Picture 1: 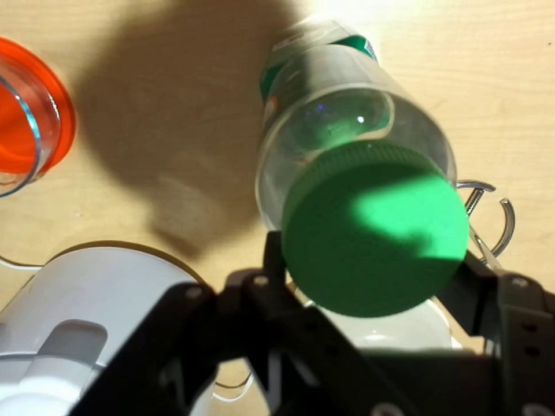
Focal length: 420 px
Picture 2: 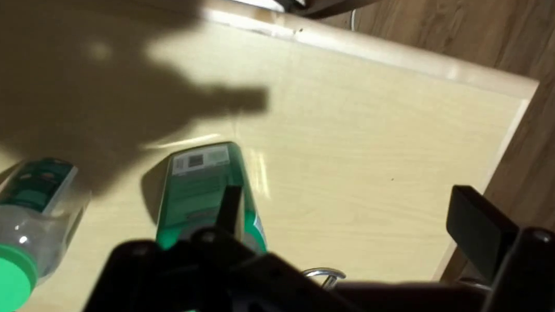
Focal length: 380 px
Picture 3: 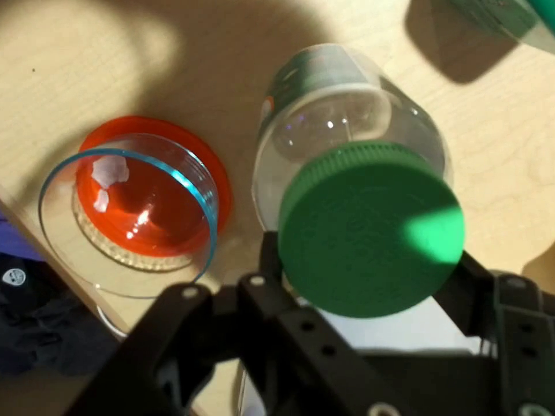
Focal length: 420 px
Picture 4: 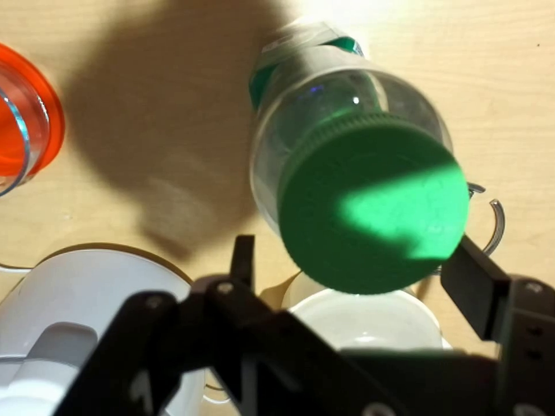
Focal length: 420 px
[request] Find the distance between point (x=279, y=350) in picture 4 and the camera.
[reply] 8.8 centimetres
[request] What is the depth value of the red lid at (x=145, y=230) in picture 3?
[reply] 43.2 centimetres
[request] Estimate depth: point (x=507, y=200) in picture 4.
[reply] 52.7 centimetres
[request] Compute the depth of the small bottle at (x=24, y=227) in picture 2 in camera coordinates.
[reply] 30.2 centimetres
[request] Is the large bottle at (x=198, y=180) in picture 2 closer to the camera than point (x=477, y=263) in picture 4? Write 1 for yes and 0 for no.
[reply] 0
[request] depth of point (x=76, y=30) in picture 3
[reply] 35.2 centimetres
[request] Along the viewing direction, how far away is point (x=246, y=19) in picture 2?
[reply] 39.4 centimetres
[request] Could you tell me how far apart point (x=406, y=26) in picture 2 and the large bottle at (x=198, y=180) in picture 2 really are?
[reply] 105.7 centimetres
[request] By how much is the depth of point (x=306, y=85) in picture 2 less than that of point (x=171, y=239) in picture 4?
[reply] 11.5 centimetres
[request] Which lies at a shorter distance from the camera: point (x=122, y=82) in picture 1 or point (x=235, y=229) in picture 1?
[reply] point (x=122, y=82) in picture 1
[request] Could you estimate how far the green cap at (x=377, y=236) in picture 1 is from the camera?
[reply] 12.8 centimetres
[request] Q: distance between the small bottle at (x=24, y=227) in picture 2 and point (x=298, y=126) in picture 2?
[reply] 28.9 centimetres
